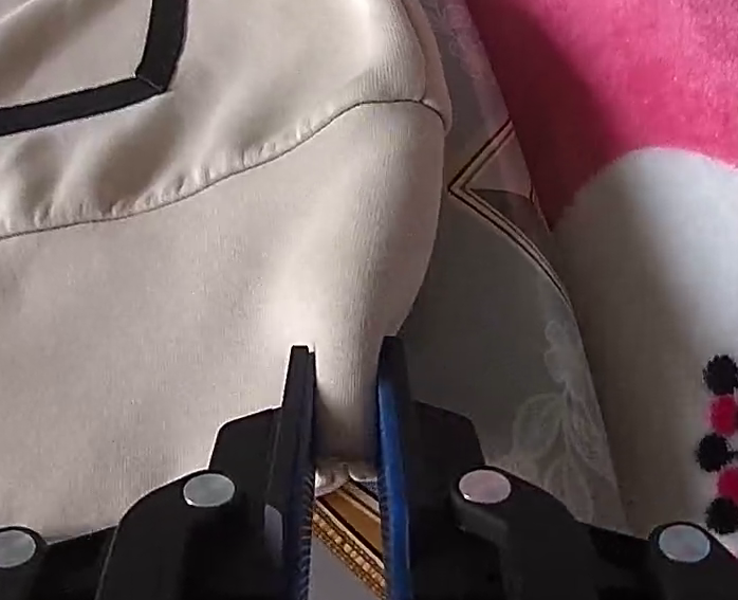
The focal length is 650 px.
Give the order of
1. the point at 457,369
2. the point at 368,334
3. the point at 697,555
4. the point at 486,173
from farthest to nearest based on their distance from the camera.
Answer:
the point at 486,173, the point at 457,369, the point at 368,334, the point at 697,555

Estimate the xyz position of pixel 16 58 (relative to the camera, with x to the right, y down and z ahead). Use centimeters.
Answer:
(-13.3, -8.7, 20.6)

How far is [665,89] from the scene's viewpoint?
172 millimetres

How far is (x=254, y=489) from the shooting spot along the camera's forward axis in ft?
0.285

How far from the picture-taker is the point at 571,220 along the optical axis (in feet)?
0.601

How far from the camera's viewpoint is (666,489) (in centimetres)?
14.8

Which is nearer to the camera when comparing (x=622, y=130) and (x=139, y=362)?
(x=139, y=362)

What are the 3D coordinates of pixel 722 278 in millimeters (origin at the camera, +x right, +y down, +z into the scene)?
(91, -3, 150)

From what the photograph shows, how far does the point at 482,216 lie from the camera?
0.165 metres

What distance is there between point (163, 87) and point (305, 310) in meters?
0.104

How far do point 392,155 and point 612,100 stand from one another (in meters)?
0.081

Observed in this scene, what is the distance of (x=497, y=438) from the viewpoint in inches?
5.38

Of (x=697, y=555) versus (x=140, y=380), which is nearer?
(x=697, y=555)

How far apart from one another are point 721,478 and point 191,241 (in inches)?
5.78

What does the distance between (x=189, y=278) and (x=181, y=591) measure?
101mm

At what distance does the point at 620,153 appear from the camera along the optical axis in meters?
0.177

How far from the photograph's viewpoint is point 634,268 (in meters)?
0.166

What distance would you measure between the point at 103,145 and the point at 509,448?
0.142 m

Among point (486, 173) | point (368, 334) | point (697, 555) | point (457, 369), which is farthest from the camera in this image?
point (486, 173)

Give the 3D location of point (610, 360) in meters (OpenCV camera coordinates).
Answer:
(0.064, 0.017, 0.165)

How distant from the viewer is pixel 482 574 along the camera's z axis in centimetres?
7.4

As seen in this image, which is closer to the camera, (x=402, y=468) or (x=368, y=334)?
(x=402, y=468)

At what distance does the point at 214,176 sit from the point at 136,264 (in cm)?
3.2
